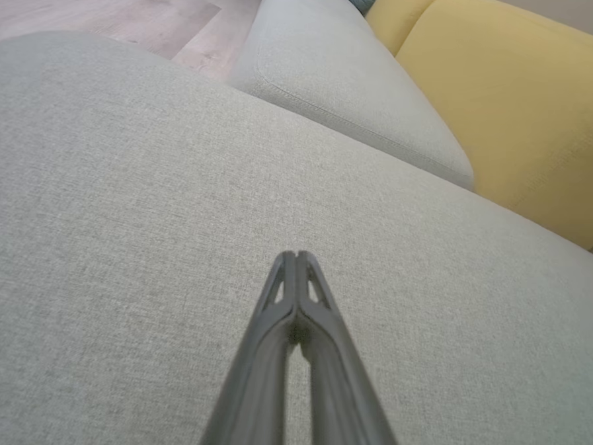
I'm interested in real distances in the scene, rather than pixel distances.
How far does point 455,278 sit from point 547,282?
0.536ft

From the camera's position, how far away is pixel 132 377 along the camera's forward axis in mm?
140

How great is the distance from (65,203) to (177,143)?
0.10 metres

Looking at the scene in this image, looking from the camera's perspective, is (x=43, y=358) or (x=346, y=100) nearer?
(x=43, y=358)

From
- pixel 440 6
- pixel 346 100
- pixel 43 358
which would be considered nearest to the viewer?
pixel 43 358

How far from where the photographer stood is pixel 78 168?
0.20 m

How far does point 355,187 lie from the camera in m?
0.33

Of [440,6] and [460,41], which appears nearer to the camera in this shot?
[460,41]

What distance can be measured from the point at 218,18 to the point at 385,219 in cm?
203.0

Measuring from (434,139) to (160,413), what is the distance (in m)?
0.71

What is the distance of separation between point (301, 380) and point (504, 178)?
2.402 feet

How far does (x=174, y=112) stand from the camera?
0.29 m

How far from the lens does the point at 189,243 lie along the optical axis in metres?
0.20

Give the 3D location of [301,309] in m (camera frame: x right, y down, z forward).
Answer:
(0.001, 0.021, 0.078)

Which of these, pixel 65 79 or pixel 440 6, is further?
pixel 440 6

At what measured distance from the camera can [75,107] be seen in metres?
0.24

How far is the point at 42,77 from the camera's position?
0.26 metres

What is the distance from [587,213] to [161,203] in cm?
84.1

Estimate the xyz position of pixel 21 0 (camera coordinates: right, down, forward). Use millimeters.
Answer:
(-951, -771, 1074)

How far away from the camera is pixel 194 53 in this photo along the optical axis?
1.37 metres

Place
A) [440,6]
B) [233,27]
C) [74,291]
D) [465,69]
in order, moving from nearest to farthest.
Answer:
[74,291] < [465,69] < [440,6] < [233,27]

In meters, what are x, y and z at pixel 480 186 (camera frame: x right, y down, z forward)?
(0.433, -0.085, 0.758)

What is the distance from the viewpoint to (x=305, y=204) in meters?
0.27
